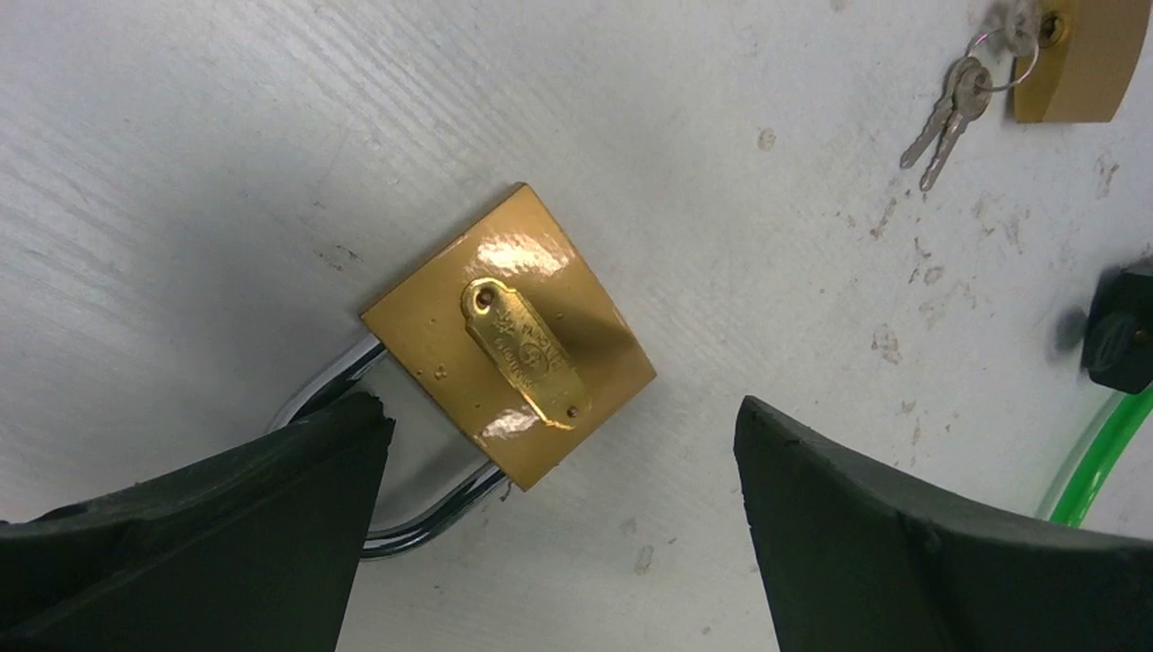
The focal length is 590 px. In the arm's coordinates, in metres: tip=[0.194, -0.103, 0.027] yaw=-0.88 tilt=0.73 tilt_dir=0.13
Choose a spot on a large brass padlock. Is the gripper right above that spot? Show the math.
Large brass padlock: pixel (510, 347)
Spot straight below the gripper: (543, 391)
Gap right in the image: about -0.009 m
Gap up in the image: about 0.014 m
Image right, in the arm's axes = (cos(yaw), sin(yaw)) = (cos(-0.88), sin(-0.88)) = (0.637, -0.771)
Image up, in the arm's axes = (-sin(yaw), cos(yaw)) = (0.771, 0.637)
Move = gap right * image right + gap up * image up = -0.009 * (0.637, -0.771) + 0.014 * (0.771, 0.637) = (0.005, 0.016) m
Target = tip + move = (0.194, -0.103) + (0.005, 0.016) = (0.199, -0.087) m
Length of the move = sqrt(0.005^2 + 0.016^2) = 0.017 m
Lined up (within 0.02 m)? 0.017 < 0.02, so yes
